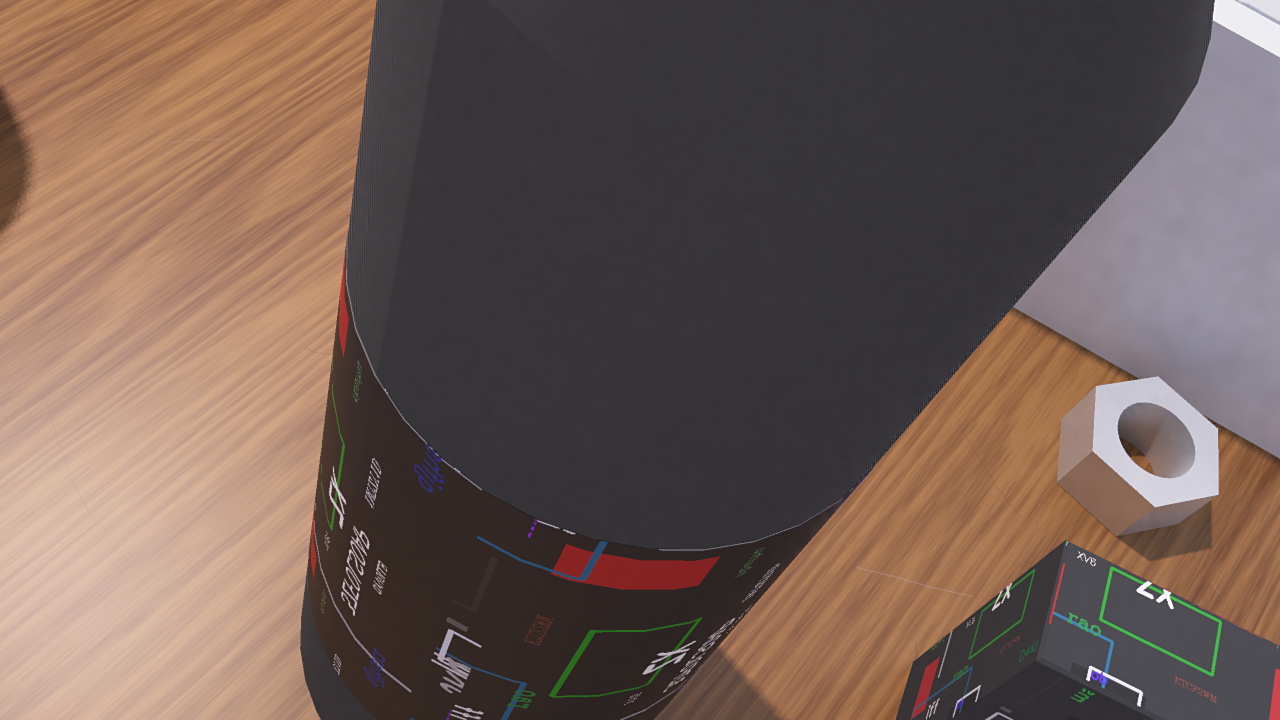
Of the spot at 1220,39 and the spot at 419,192, the one farther from the camera is the spot at 1220,39.
The distance from the camera to the nut @ 1157,437 is 0.409m.
Taking depth into account, the spot at 268,254 and the spot at 419,192 are 0.236m apart.
The spot at 1169,451 is at a depth of 0.406m.
A straight line from the nut @ 1157,437 to the spot at 1183,421 would be 0.012m long.
From the viewpoint of this photo, the spot at 293,117 is 0.402m away.
The spot at 293,117 and the spot at 1220,39 are 0.250m apart.
The spot at 1007,377 lies at roughly 0.418m from the camera.
